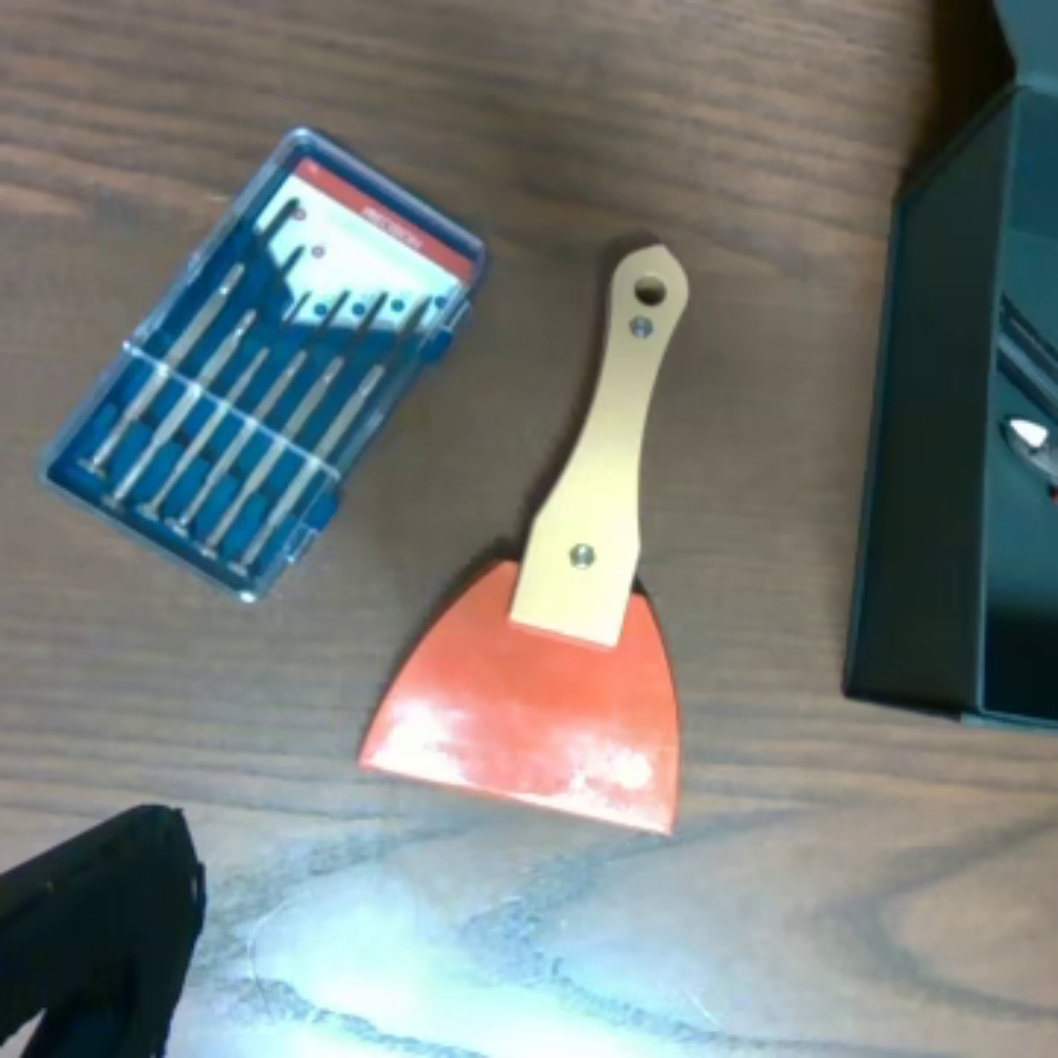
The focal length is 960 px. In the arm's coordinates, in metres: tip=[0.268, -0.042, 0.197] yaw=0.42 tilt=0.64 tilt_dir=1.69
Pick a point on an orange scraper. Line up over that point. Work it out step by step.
Orange scraper: at (530, 703)
Going straight down, the gripper lands at: (515, 739)
Error right in the picture: about 0.004 m
Error up in the picture: about 0.010 m
Picture right, in the arm's axes = (cos(yaw), sin(yaw)) = (cos(0.42), sin(0.42)) = (0.913, 0.408)
Picture up, in the arm's axes = (-sin(yaw), cos(yaw)) = (-0.408, 0.913)
Move = error right * picture right + error up * picture up = 0.004 * (0.913, 0.408) + 0.010 * (-0.408, 0.913) = (0.000, 0.011) m
Goal = tip + move = (0.268, -0.042) + (0.000, 0.011) = (0.268, -0.031) m
Distance to move = sqrt(0.000^2 + 0.011^2) = 0.011 m
Lined up before the move (within 0.02 m)? 0.011 < 0.02, so yes
